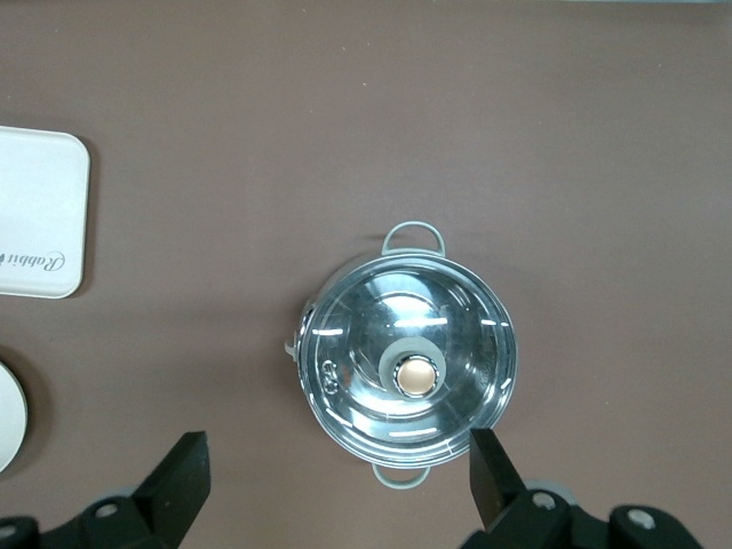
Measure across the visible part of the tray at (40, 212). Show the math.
Actual span: about 22.2 cm
Edges: (45, 130), (45, 297)
Span in pixels = 297 - 130 = 167 px
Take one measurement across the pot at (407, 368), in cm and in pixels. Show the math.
Actual span: about 23.8 cm
Edges: (324, 429), (485, 286)
Span in pixels = sqrt((485 - 324)^2 + (429 - 286)^2) = 215 px
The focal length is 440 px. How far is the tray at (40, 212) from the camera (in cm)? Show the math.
Depth = focal length * actual span / span in pixels = 440 * 22.2 / 167 = 58.5 cm
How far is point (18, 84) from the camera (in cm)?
58.0
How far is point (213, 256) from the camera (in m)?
0.602
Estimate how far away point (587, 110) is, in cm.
61.4
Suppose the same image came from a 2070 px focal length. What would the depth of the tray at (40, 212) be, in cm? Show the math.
Depth = focal length * actual span / span in pixels = 2070 * 22.2 / 167 = 275.2 cm
